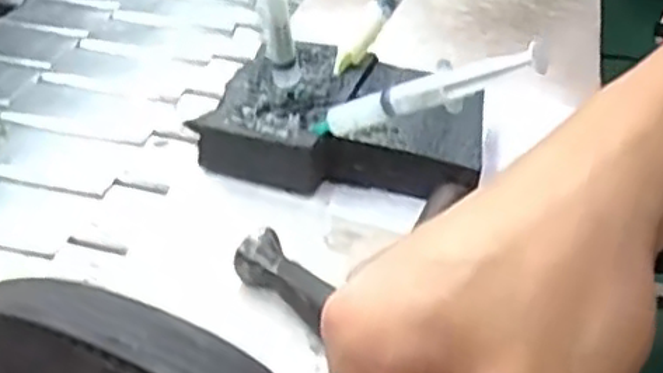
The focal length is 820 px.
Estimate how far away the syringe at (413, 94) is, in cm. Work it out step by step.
Edges: (310, 131), (546, 54)
Physical size ≈ 13.1 cm
Size in pixels = sqrt((546 - 310)^2 + (131 - 54)^2) = 248 px
Depth = focal length * physical size / size in pixels = 820 * 13.1 / 248 = 43.3 cm
